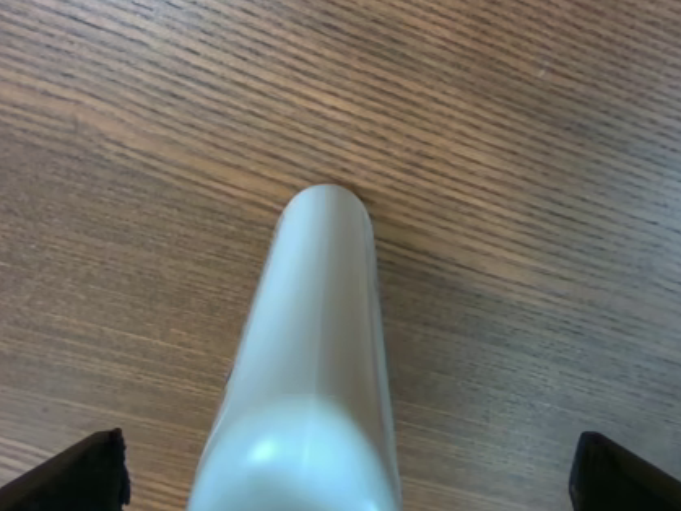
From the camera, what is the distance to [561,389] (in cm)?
17.4

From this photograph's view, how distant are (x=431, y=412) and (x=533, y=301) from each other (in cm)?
5.3

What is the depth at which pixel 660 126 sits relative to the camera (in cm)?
13.6

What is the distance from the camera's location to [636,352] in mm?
167

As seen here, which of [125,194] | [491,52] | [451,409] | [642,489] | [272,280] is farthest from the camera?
[451,409]

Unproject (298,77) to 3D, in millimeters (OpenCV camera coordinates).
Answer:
(-11, -45, 136)

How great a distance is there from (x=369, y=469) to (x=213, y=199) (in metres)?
0.10

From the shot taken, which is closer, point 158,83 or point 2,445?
point 158,83

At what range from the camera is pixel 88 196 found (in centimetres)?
15.2

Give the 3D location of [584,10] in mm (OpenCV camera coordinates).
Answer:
(58, -59, 125)

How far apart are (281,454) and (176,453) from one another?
0.506ft

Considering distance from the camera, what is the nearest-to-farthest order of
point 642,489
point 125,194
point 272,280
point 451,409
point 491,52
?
point 642,489 → point 272,280 → point 491,52 → point 125,194 → point 451,409

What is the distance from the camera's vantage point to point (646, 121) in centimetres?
13.5

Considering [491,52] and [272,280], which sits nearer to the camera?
[272,280]

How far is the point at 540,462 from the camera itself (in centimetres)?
18.9

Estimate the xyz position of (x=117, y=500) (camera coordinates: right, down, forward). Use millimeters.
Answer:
(-40, 44, 93)

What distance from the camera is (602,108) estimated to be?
135mm

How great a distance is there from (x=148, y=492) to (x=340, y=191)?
14.9 cm

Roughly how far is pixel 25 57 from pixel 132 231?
0.05 m

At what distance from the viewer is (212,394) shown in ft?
0.60

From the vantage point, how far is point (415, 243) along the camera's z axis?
6.07 inches

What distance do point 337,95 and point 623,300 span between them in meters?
0.11

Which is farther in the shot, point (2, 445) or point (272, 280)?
point (2, 445)
